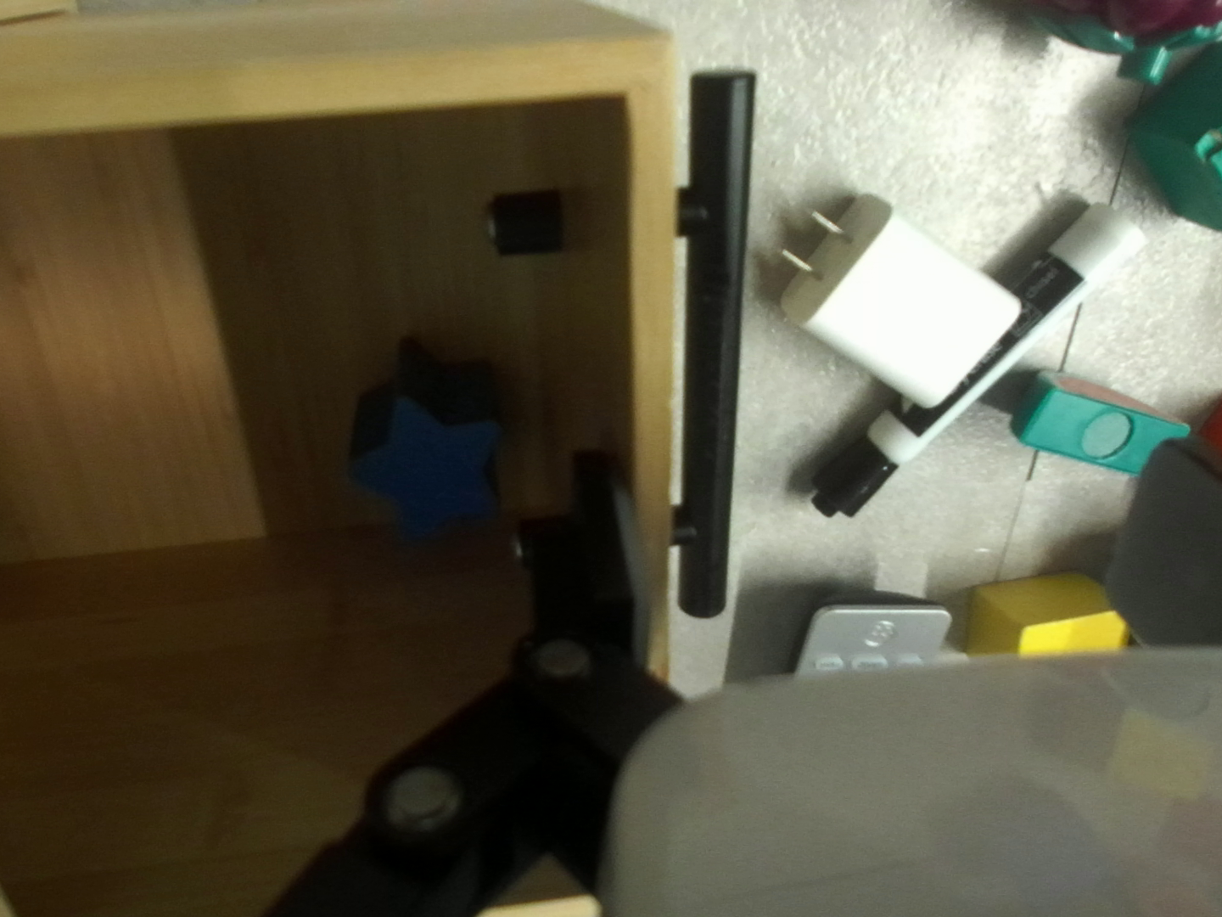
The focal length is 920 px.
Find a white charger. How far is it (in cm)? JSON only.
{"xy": [888, 297], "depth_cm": 25.6}
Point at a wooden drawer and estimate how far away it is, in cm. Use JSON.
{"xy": [114, 224], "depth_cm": 23.5}
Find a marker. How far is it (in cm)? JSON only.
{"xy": [1104, 240], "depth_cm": 26.1}
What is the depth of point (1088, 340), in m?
0.296
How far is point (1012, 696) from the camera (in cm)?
8.3
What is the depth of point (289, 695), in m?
0.227
